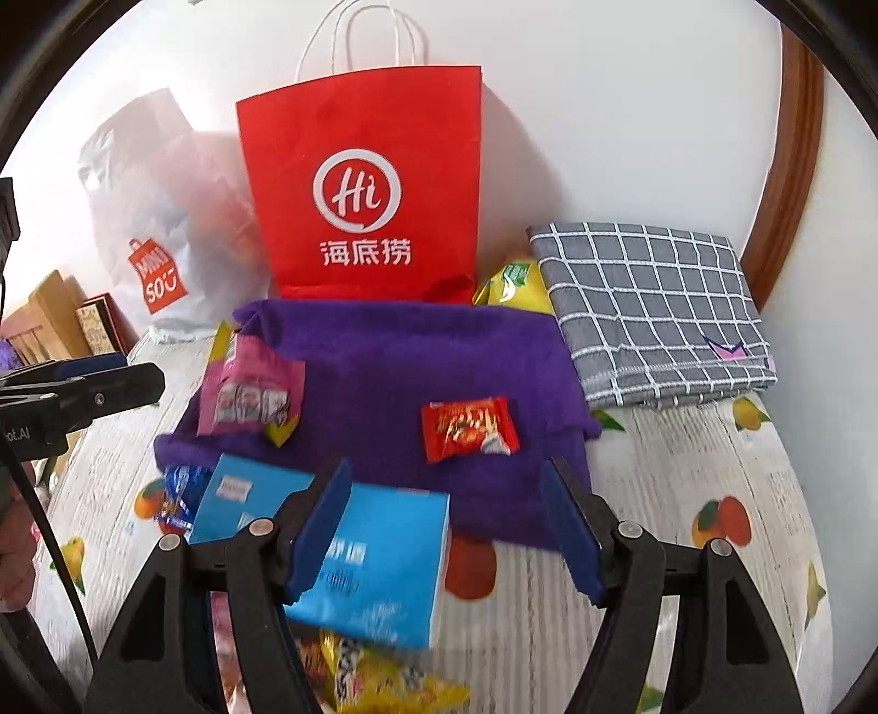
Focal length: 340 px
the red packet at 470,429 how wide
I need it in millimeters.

42 millimeters

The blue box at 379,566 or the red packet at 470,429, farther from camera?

The red packet is the farther one.

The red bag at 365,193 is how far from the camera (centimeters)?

It's roughly 27.0 centimeters from the lens.

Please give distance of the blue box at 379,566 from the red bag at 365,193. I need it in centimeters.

~29.0 centimeters

